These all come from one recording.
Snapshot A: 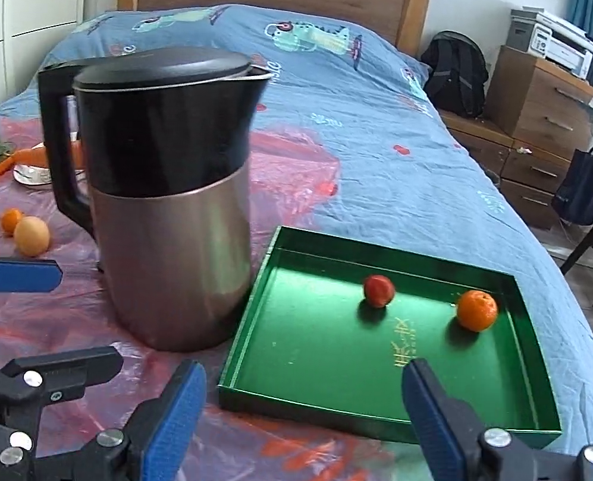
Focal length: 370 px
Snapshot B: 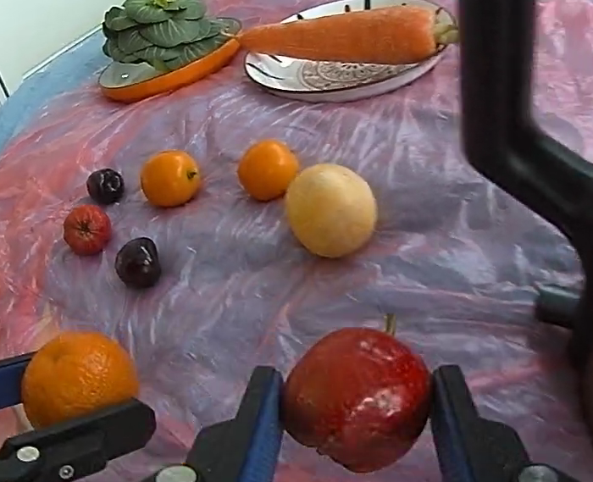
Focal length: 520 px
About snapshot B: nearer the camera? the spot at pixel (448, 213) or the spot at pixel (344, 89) The spot at pixel (448, 213)
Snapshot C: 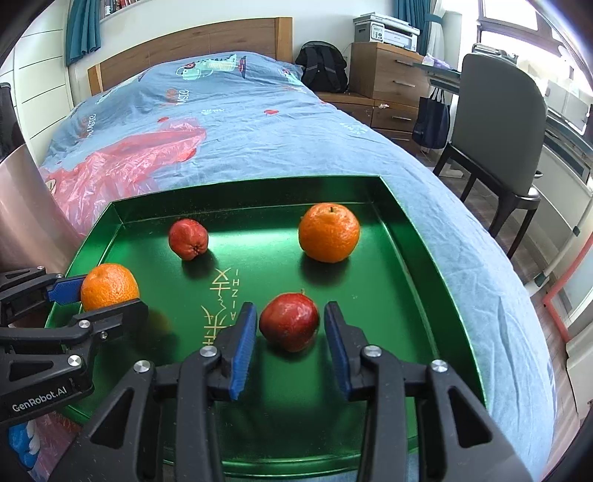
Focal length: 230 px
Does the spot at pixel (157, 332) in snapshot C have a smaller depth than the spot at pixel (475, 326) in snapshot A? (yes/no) Yes
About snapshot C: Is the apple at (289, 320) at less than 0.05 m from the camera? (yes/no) No
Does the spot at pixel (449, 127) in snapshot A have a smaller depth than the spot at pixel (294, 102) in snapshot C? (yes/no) No
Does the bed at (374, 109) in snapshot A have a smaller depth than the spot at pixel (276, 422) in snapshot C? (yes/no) No
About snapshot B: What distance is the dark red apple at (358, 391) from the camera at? 0.103 m
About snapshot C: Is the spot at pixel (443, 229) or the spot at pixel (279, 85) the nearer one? The spot at pixel (443, 229)
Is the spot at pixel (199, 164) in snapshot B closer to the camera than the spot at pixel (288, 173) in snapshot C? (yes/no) No
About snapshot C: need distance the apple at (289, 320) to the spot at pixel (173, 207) 0.178 m
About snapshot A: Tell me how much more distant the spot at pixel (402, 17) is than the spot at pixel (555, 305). 1.099 m
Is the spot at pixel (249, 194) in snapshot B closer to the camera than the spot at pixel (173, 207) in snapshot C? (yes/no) No
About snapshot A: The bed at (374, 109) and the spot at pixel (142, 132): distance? 0.946 m
